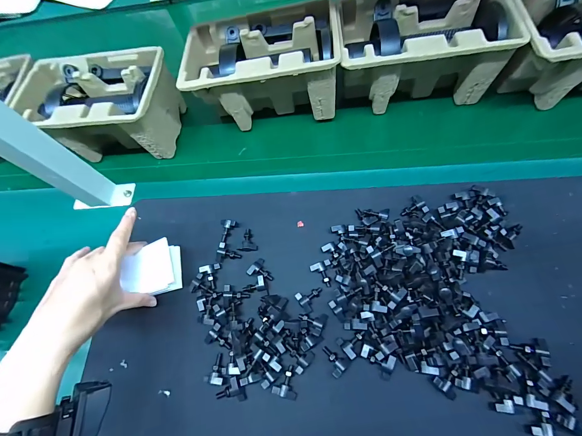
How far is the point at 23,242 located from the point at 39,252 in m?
0.036

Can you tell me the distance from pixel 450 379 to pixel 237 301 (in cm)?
24.3

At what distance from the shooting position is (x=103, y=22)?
73.9 centimetres

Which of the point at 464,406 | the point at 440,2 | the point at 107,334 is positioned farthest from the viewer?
the point at 440,2

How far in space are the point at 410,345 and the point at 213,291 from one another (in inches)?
9.33

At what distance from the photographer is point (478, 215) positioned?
344 millimetres

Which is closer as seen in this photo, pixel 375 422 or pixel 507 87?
pixel 375 422

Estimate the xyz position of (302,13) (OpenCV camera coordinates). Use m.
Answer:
(0.018, -0.309, 0.427)

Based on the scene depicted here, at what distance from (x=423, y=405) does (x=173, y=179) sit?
1.639 ft

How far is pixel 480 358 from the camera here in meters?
0.284

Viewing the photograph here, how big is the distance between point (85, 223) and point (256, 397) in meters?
0.642

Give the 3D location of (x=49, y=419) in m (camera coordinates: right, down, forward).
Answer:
(-0.191, 0.159, 0.224)

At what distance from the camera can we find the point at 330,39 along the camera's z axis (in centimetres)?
38.0

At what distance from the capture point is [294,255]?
380 millimetres

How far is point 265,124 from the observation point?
54.6cm

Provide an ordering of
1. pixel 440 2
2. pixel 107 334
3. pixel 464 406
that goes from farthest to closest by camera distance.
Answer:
pixel 440 2 → pixel 107 334 → pixel 464 406

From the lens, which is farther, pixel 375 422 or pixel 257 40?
pixel 257 40

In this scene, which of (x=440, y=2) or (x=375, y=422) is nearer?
(x=375, y=422)

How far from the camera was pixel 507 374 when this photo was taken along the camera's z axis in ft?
0.914

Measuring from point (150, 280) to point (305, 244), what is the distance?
20.2 cm

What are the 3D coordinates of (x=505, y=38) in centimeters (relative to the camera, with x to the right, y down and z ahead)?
(27.1, -22.8, 35.8)

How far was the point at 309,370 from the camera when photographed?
13.45 inches

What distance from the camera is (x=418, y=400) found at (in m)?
0.298
